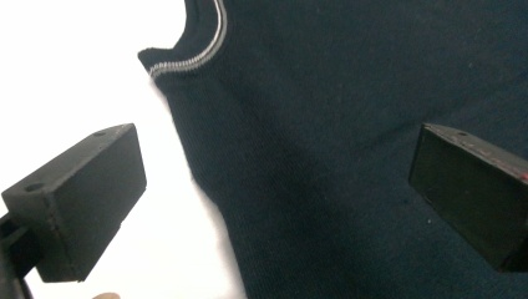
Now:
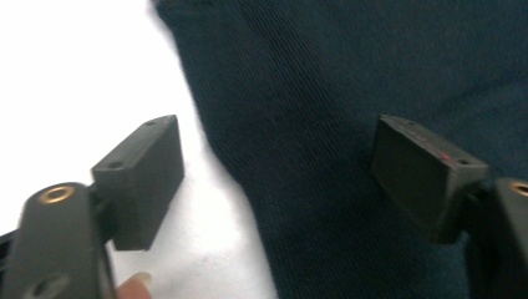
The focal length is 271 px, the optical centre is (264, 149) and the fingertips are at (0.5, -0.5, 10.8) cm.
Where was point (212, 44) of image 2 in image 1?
[193, 102]
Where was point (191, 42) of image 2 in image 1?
[180, 104]
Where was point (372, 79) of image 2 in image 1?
[324, 119]
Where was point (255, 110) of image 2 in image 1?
[229, 149]
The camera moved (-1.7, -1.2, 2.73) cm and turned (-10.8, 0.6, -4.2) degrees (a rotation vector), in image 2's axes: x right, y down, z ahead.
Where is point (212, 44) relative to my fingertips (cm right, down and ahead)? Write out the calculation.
In image 1: (193, 102)
Lens distortion: small
Corrected for the turn = (193, 102) rotated by (10.8, -0.6, 4.2) degrees = (192, 41)
Disparity in x = 192 - 212 = -20 px
Pixels from centre = 192 - 264 = -72 px
Depth = (focal length * move right - pixels from centre * move ahead) / disparity = (271 * (-1.7) - (-72) * 2.73) / (-20) = (-460.7 - (-196.56)) / (-20) = -264.14 / (-20) = 13.2 cm
Right of the camera = (x - centre x) * depth / focal length = (212 - 264) * 13.2 / 271 = -2.5 cm
Down from the camera = (y - centre y) * depth / focal length = (44 - 149) * 13.2 / 271 = -5.1 cm
Offset = (right, down, depth) - fingertips = (-2.5, -5.1, 13.2) - (0.5, -0.5, 10.8) = (-3.0, -4.6, 2.4) cm
Would the fingertips close on that exact spot? no
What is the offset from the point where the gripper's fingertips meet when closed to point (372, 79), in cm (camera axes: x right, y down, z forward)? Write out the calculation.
In image 1: (324, 119)
Lens distortion: small
Corrected for the turn = (324, 119) rotated by (10.8, -0.6, 4.2) degrees = (327, 70)
Disparity in x = 327 - 372 = -45 px
Pixels from centre = 327 - 264 = 63 px
Depth = (focal length * move right - pixels from centre * move ahead) / disparity = (271 * (-1.7) - 63 * 2.73) / (-45) = (-460.7 - 171.99) / (-45) = -632.69 / (-45) = 14.1 cm
Right of the camera = (x - centre x) * depth / focal length = (372 - 264) * 14.1 / 271 = 5.6 cm
Down from the camera = (y - centre y) * depth / focal length = (79 - 149) * 14.1 / 271 = -3.6 cm
Offset = (right, down, depth) - fingertips = (5.6, -3.6, 14.1) - (0.5, -0.5, 10.8) = (5.1, -3.1, 3.3) cm
Would the fingertips close on that exact spot? no
